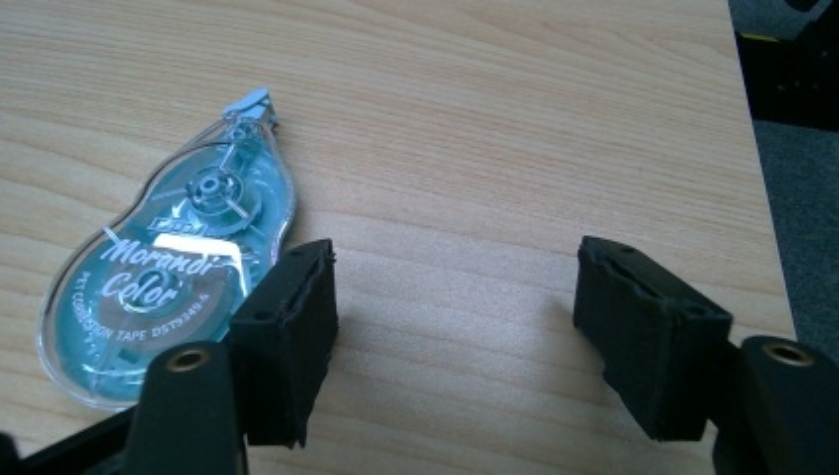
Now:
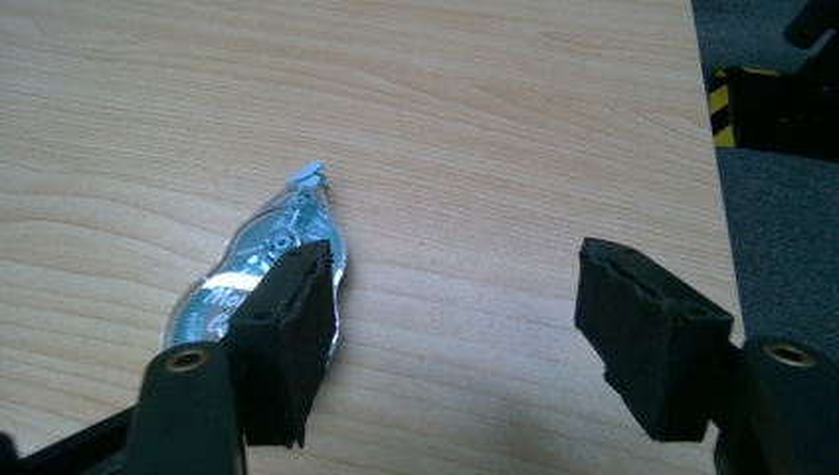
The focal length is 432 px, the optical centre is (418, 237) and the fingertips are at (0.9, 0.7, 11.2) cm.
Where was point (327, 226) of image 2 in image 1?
[275, 170]
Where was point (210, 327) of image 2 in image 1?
[106, 290]
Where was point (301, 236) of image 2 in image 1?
[238, 179]
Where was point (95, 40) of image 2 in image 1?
out of view
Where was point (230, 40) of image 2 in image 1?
out of view
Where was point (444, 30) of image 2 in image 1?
out of view
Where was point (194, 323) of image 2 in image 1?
[85, 285]
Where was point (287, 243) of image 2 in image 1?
[216, 185]
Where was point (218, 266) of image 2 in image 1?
[127, 214]
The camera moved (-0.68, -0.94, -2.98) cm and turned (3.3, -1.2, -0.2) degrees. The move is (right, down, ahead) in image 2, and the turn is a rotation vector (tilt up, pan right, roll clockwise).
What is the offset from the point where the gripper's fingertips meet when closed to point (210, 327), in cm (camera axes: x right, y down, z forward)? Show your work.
Same point in image 1: (106, 290)
Lens distortion: small
Without the rotation = (106, 290) rotated by (-3.3, 1.2, 0.2) degrees = (117, 313)
Shift in x = 117 - 210 = -93 px
Pixels from centre = 117 - 418 = -301 px
Depth = (focal length * move right - pixels from centre * move ahead) / shift = (432 * (-0.68) - (-301) * (-2.98)) / (-93) = (-293.76 - 896.98) / (-93) = -1190.74 / (-93) = 12.8 cm
Right of the camera = (x - centre x) * depth / focal length = (210 - 418) * 12.8 / 432 = -6.2 cm
Down from the camera = (y - centre y) * depth / focal length = (327 - 237) * 12.8 / 432 = 2.7 cm
From the fingertips = (right, down, depth) - fingertips = (-6.2, 2.7, 12.8) - (0.9, 0.7, 11.2) = (-7.1, 2.0, 1.6) cm
Between the fingers? no
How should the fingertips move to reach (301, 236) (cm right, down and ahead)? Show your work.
Same point in image 1: (238, 179)
Lens distortion: small
Without the rotation = (238, 179) rotated by (-3.3, 1.2, 0.2) degrees = (250, 204)
Shift in x = 250 - 301 = -51 px
Pixels from centre = 250 - 418 = -168 px
Depth = (focal length * move right - pixels from centre * move ahead) / shift = (432 * (-0.68) - (-168) * (-2.98)) / (-51) = (-293.76 - 500.64) / (-51) = -794.4 / (-51) = 15.6 cm
Right of the camera = (x - centre x) * depth / focal length = (301 - 418) * 15.6 / 432 = -4.2 cm
Down from the camera = (y - centre y) * depth / focal length = (236 - 237) * 15.6 / 432 = 0.0 cm
From the fingertips = (right, down, depth) - fingertips = (-4.2, 0.0, 15.6) - (0.9, 0.7, 11.2) = (-5.1, -0.7, 4.4) cm
Between the fingers? no
